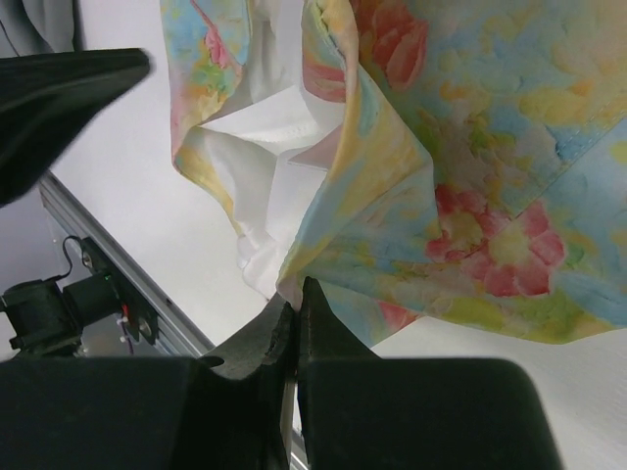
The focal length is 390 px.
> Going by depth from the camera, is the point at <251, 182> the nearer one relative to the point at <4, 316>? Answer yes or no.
yes
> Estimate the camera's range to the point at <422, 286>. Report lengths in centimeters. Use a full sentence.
The point at <422, 286> lies at roughly 17.6 cm from the camera.
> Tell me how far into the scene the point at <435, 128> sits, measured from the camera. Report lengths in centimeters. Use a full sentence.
Along the camera's viewing axis, the point at <435, 128> is 14.8 cm out.
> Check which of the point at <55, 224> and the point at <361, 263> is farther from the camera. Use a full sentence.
Between the point at <55, 224> and the point at <361, 263>, the one lying at greater depth is the point at <55, 224>.
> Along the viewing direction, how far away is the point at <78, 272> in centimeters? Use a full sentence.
From the viewpoint of this photo, the point at <78, 272> is 68.2 cm away.
